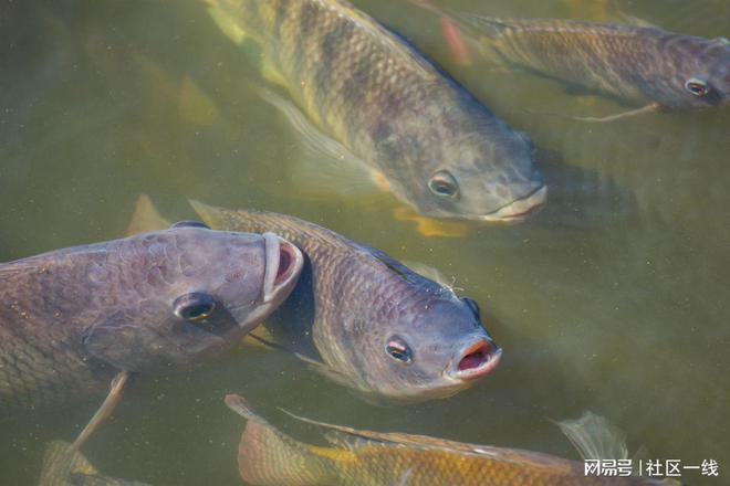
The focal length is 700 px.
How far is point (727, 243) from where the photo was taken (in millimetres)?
4711

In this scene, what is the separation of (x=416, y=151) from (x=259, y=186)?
1.25 meters

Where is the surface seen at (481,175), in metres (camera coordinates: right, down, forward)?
(0.69, -0.40, 4.16)

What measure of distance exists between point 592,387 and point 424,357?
4.84 ft

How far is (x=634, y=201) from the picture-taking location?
15.9 ft

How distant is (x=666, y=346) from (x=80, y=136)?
4.33m

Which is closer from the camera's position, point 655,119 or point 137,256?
point 137,256

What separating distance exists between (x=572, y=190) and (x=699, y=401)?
158 centimetres

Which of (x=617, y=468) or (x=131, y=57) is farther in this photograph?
(x=131, y=57)

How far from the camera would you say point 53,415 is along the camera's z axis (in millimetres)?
4141

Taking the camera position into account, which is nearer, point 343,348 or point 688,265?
point 343,348

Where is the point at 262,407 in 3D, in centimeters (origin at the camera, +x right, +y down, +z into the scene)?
(-62, 100, 427)

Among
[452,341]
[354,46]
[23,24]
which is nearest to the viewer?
[452,341]

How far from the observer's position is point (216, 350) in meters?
3.81

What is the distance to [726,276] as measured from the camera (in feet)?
15.1

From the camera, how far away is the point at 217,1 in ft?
17.2

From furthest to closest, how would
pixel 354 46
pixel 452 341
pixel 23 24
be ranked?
pixel 23 24, pixel 354 46, pixel 452 341

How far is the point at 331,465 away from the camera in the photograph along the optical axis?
363 centimetres

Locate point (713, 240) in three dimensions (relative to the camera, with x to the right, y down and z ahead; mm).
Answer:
(2341, -19, 4723)

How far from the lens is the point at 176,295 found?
3.53 meters

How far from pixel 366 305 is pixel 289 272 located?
17.0 inches

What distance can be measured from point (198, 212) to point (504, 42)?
102 inches

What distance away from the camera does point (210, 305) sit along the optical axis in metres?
3.51
